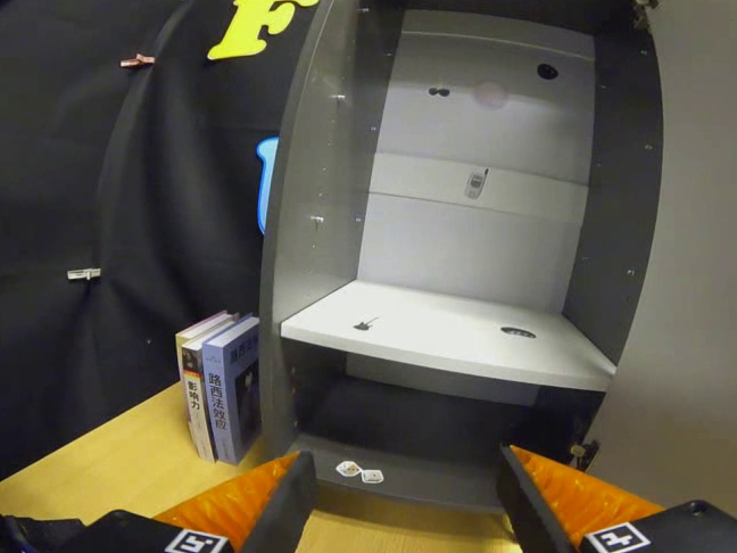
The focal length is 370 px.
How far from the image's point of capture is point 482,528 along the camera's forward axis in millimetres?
384

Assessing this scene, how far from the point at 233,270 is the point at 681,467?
87.2 centimetres

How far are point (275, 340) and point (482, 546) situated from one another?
0.416m

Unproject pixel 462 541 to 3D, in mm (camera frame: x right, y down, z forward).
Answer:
(117, 408, 361)

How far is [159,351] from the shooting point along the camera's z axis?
886mm

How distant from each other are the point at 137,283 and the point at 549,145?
1.022 m

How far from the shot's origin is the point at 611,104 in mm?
391

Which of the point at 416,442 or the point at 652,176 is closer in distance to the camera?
the point at 652,176

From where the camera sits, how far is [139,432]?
52.5cm

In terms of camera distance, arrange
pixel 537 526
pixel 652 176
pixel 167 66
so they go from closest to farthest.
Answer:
pixel 537 526 → pixel 652 176 → pixel 167 66

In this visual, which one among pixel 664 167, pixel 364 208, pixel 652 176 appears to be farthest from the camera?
pixel 364 208

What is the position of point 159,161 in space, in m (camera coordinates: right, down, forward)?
(-0.555, -0.346, 0.806)

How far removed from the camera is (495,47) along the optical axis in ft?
1.635

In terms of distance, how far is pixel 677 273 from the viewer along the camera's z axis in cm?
21.6

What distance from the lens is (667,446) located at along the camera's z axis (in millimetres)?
171

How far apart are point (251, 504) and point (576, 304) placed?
1.690 feet

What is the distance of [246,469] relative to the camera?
49.3cm

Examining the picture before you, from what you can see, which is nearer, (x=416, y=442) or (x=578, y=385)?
(x=578, y=385)

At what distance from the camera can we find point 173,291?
861 mm

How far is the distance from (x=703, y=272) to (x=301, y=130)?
375 millimetres

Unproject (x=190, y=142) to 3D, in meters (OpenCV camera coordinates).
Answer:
(-0.460, -0.387, 0.798)

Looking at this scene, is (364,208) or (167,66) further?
(167,66)

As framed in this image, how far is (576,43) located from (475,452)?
795 millimetres
